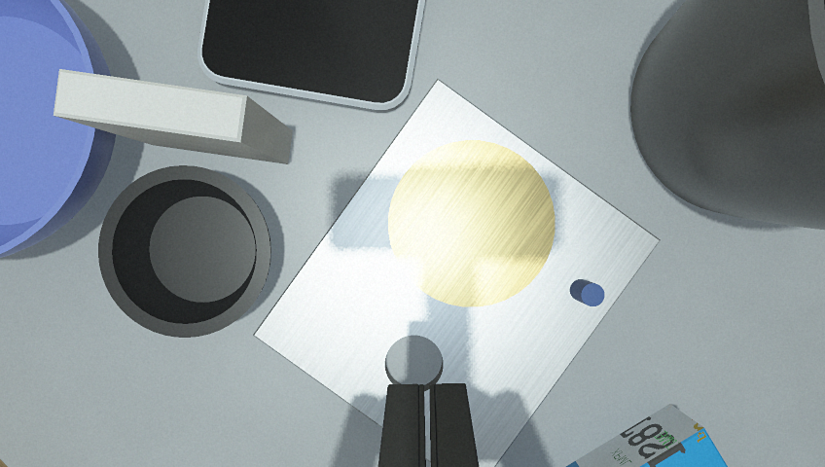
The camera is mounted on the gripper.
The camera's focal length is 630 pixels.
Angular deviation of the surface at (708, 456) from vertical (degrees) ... 90
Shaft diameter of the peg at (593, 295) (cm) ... 0.7
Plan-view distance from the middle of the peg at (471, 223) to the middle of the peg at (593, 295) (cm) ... 4.4
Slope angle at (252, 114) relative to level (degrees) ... 90
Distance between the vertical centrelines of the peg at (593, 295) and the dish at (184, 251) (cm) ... 12.3
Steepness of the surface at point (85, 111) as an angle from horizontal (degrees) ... 2
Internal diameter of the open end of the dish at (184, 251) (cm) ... 4.4
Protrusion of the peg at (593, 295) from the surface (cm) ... 1.4
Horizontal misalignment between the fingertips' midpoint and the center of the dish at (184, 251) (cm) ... 7.8
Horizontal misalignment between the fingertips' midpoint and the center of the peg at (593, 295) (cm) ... 5.4
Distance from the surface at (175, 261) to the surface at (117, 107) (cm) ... 6.9
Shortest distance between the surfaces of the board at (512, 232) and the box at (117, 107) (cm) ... 2.4
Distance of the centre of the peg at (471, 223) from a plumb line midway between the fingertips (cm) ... 4.0
